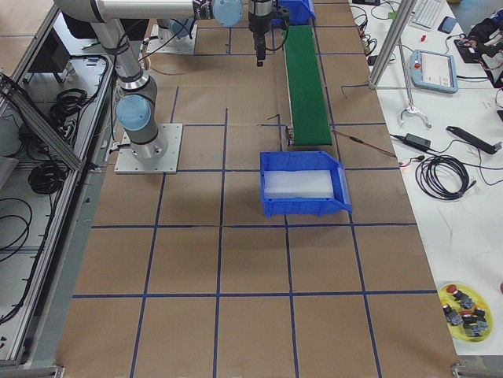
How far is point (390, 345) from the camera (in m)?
0.868
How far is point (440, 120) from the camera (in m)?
1.398
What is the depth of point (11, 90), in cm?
141.1
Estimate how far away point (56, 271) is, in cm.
177.7
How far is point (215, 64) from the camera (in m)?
1.497
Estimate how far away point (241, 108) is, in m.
1.346
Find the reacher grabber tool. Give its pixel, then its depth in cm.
(411, 109), 142.7 cm
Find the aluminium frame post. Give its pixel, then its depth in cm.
(401, 22), 112.4 cm
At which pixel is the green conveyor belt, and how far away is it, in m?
(310, 123), 1.213 m
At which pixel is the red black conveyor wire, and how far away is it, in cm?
(354, 138), 125.5 cm
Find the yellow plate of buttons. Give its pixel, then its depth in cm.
(468, 314), 94.9 cm
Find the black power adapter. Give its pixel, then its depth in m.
(413, 140), 1.324 m
